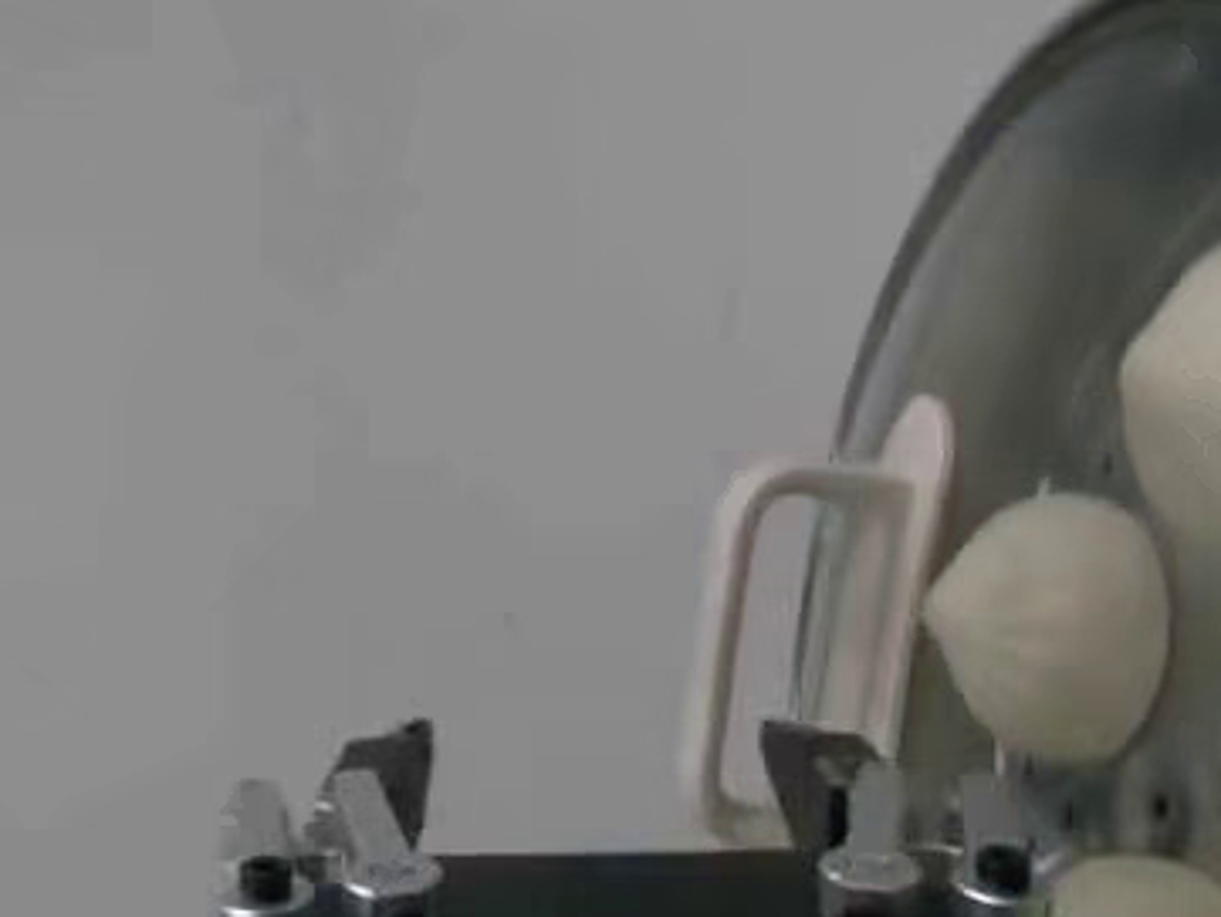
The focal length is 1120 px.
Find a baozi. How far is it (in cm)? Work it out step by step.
Position in the image: (1046, 607)
Edge pixels: (1002, 511), (1120, 747)
Apparent span = sqrt((1120 - 1002)^2 + (747 - 511)^2) = 264 px
Actual span: about 7.2 cm
Distance = focal length * actual span / apparent span = 1120 * 7.2 / 264 = 30.5 cm
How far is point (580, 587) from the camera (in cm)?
55.3
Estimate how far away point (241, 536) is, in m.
0.545
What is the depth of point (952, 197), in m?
0.312
